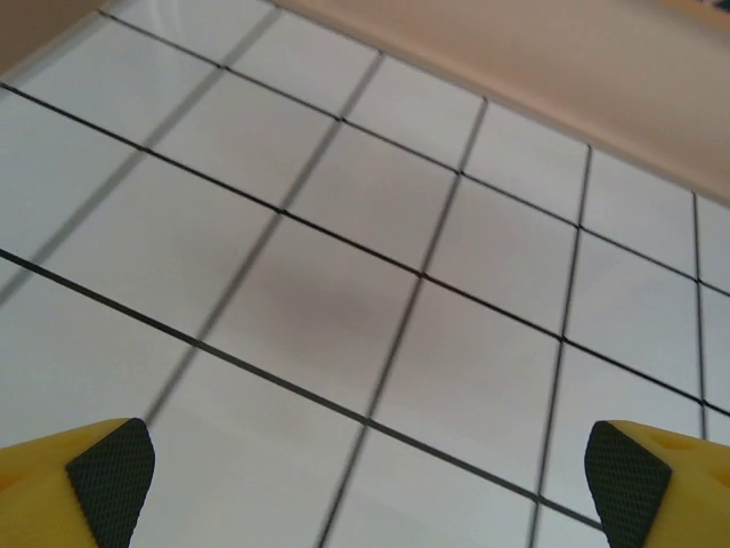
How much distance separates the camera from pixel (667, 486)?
roughly 0.071 m

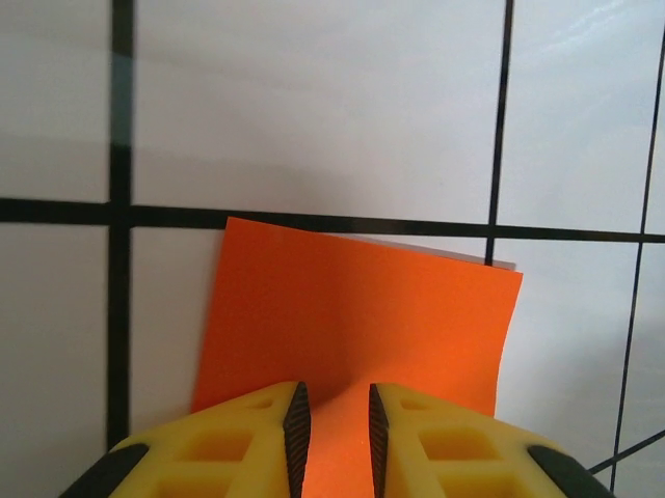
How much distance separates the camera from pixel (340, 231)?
roughly 0.096 m

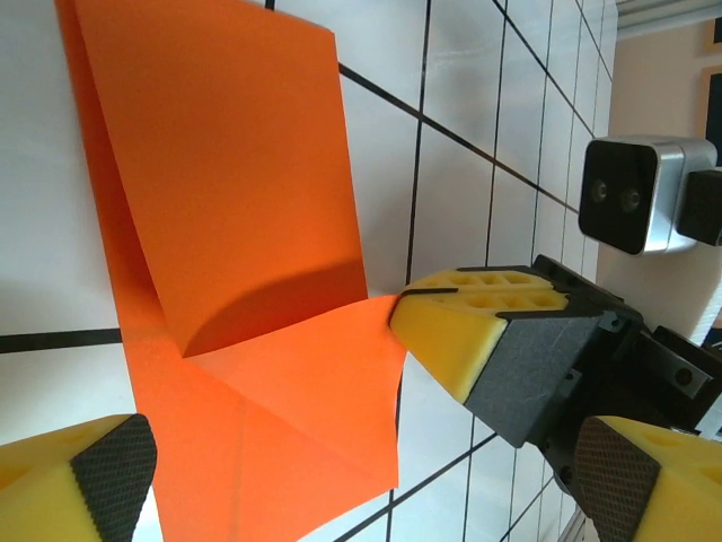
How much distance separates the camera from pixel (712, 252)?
roughly 0.153 m

